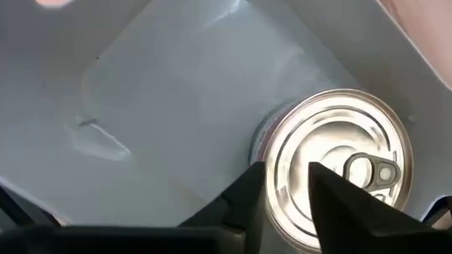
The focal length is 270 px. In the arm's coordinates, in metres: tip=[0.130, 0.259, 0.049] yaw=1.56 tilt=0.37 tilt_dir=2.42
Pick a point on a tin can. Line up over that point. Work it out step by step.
Tin can: at (328, 127)
Where the gripper would land: (286, 170)
Gap right in the picture ≈ 0.021 m
Gap up in the picture ≈ 0.016 m
Picture right, in the arm's axes = (cos(yaw), sin(yaw)) = (cos(1.56), sin(1.56)) = (0.011, 1.000)
Picture up, in the arm's axes = (-sin(yaw), cos(yaw)) = (-1.000, 0.011)
Move = gap right × picture right + gap up × picture up = 0.021 × (0.011, 1.000) + 0.016 × (-1.000, 0.011) = (-0.016, 0.021) m
New position = tip + move = (0.130, 0.259) + (-0.016, 0.021) = (0.114, 0.280) m
Length of the move = √((-0.016)² + 0.021²) = 0.026 m
Already lined up (within 0.02 m)? 0.026 ≥ 0.02, so no
